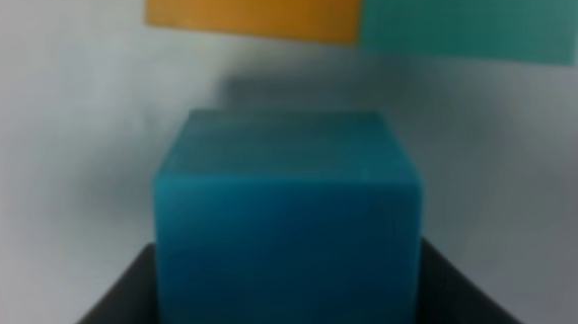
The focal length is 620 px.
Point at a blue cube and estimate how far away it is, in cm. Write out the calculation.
Location: (287, 215)
Endpoints: (156, 233), (420, 233)
Apparent size = 420 - 156 = 264 px
Actual size ≈ 4.2 cm
Depth = focal length · actual size / apparent size = 620 · 4.2 / 264 = 9.9 cm
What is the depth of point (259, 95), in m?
0.160
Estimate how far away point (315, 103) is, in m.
0.160
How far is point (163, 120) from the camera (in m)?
0.162
